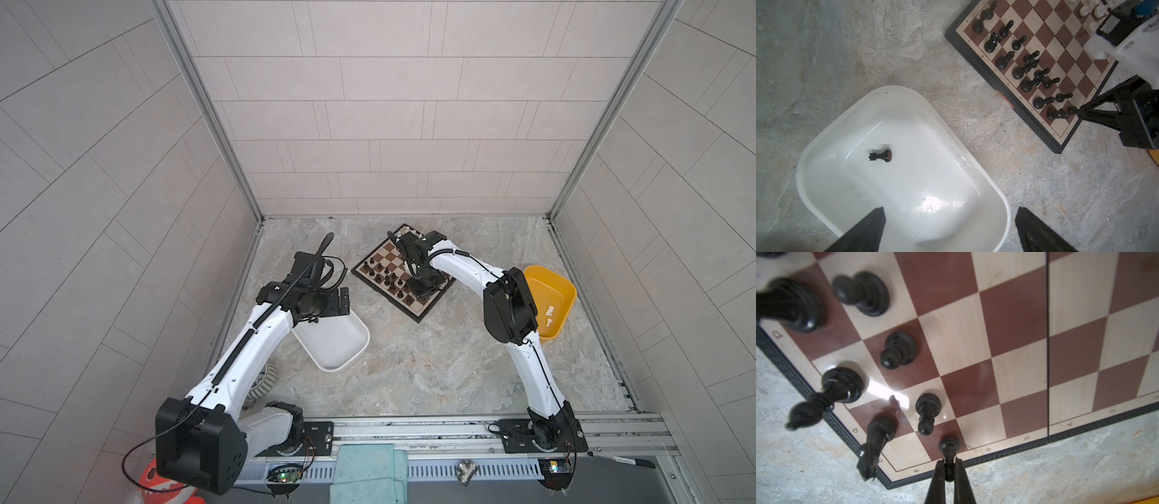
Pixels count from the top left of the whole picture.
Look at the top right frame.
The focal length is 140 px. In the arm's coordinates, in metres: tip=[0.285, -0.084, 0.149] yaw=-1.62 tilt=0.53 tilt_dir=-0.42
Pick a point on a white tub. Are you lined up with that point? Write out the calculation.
White tub: pixel (1005, 201)
Spot straight below the gripper: (931, 169)
Error right in the picture: about 0.093 m
Error up in the picture: about -0.031 m
Picture right, in the arm's axes = (cos(yaw), sin(yaw)) = (cos(-1.62), sin(-1.62)) = (-0.049, -0.999)
Picture up, in the arm's axes = (-sin(yaw), cos(yaw)) = (0.999, -0.049)
Move = error right * picture right + error up * picture up = 0.093 * (-0.049, -0.999) + (-0.031) * (0.999, -0.049) = (-0.036, -0.091) m
New position = tip + move = (0.285, -0.084) + (-0.036, -0.091) = (0.249, -0.175) m
Length of the move = sqrt((-0.036)^2 + (-0.091)^2) = 0.098 m
Lined up (within 0.02 m)? 0.098 >= 0.02, so no
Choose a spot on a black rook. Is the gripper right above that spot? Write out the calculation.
Black rook: pixel (881, 155)
Spot straight below the gripper: (931, 169)
Error right in the picture: about -0.074 m
Error up in the picture: about 0.024 m
Picture right, in the arm's axes = (cos(yaw), sin(yaw)) = (cos(-1.62), sin(-1.62)) = (-0.049, -0.999)
Picture up, in the arm's axes = (-sin(yaw), cos(yaw)) = (0.999, -0.049)
Move = error right * picture right + error up * picture up = -0.074 * (-0.049, -0.999) + 0.024 * (0.999, -0.049) = (0.028, 0.073) m
New position = tip + move = (0.285, -0.084) + (0.028, 0.073) = (0.313, -0.011) m
Length of the move = sqrt(0.028^2 + 0.073^2) = 0.078 m
Lined up (within 0.02 m)? 0.078 >= 0.02, so no
